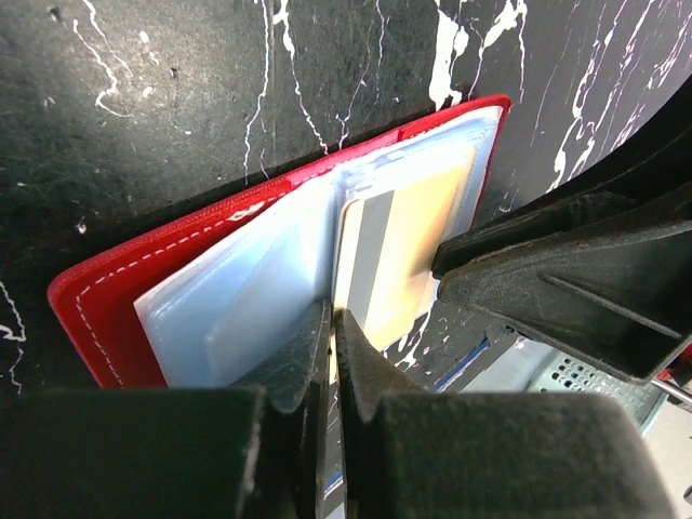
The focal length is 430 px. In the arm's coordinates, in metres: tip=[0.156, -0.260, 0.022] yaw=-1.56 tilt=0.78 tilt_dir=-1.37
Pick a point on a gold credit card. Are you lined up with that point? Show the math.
Gold credit card: at (401, 243)
Where the gripper would land if lowered vertically: (317, 303)
Gap right in the picture ≈ 0.031 m
Gap up in the picture ≈ 0.017 m
Picture right, in the arm's axes = (cos(yaw), sin(yaw)) = (cos(-1.56), sin(-1.56)) = (0.011, -1.000)
Picture up, in the arm's axes = (-sin(yaw), cos(yaw)) = (1.000, 0.011)
Move = gap right × picture right + gap up × picture up = 0.031 × (0.011, -1.000) + 0.017 × (1.000, 0.011) = (0.017, -0.031) m
New position = tip + move = (0.156, -0.260) + (0.017, -0.031) = (0.173, -0.291) m
Length of the move = √(0.017² + (-0.031)²) = 0.035 m
Lined up (within 0.02 m)? 0.035 ≥ 0.02, so no
